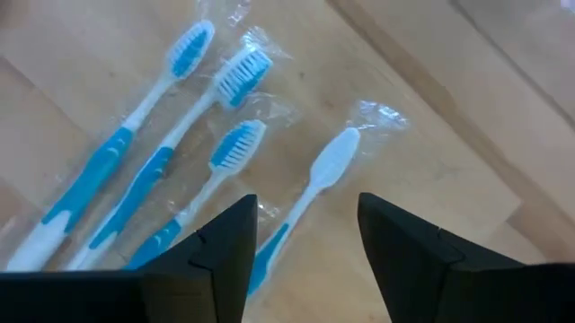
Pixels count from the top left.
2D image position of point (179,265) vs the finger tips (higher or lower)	lower
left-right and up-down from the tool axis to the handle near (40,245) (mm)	left: 135, down: 37
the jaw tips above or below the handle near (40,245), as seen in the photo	above
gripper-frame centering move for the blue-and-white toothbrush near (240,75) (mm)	left: 33, up: 44
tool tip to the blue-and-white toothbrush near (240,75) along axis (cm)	5.0
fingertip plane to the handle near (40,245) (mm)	26
